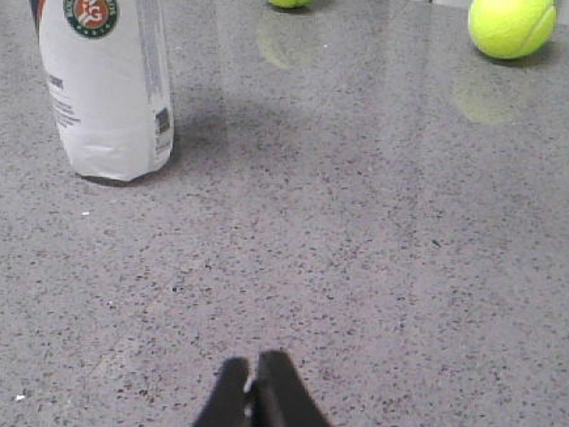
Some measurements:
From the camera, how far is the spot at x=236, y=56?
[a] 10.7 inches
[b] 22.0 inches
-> [b]
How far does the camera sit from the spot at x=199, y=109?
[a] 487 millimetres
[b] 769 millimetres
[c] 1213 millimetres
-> [a]
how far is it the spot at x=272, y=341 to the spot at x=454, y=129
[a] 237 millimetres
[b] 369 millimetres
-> [a]
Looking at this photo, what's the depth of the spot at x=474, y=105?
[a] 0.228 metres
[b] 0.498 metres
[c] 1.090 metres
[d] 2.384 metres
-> [b]
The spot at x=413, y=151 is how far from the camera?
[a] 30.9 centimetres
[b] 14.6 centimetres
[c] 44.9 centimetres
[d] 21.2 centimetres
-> [c]
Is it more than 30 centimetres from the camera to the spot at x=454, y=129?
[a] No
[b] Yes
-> [b]
